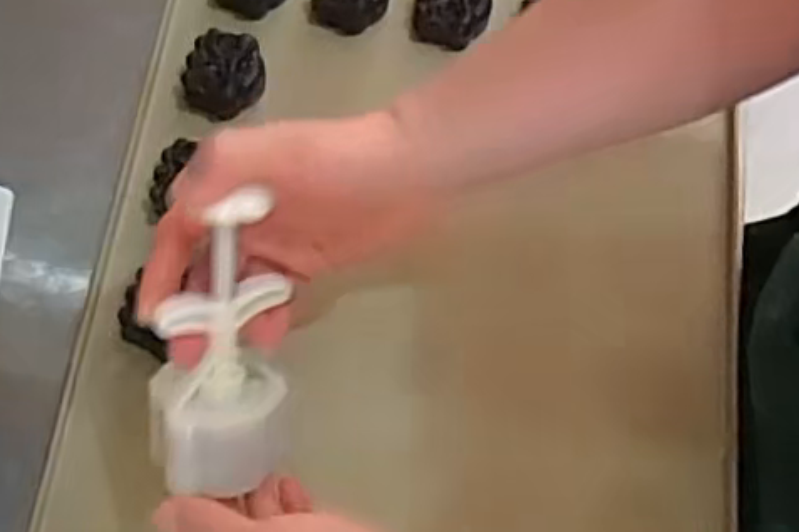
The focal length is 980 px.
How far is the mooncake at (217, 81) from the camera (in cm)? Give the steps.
Edge pixels: (215, 27), (215, 124)
Real size ≈ 6.6 cm
Apparent size = 124 − 27 = 97 px
Depth = focal length × real size / apparent size = 980 × 6.6 / 97 = 66.7 cm
